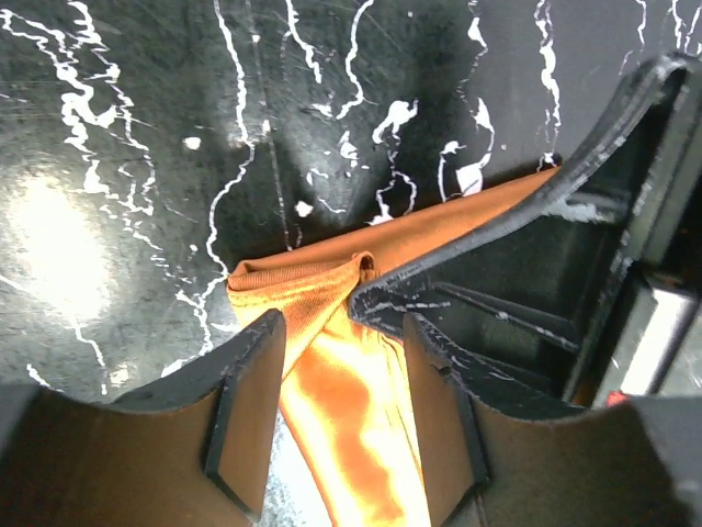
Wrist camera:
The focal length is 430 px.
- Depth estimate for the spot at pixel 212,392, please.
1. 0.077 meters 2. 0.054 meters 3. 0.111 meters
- 1
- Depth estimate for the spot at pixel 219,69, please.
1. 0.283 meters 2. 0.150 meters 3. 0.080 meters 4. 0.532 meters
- 2
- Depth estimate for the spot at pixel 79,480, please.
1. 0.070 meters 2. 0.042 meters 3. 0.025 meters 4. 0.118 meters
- 2
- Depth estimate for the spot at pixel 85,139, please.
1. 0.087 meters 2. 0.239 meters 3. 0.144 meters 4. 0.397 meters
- 3
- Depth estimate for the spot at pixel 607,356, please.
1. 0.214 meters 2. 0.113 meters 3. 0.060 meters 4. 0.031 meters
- 2
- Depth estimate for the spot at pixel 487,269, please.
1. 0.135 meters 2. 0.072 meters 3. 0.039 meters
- 1
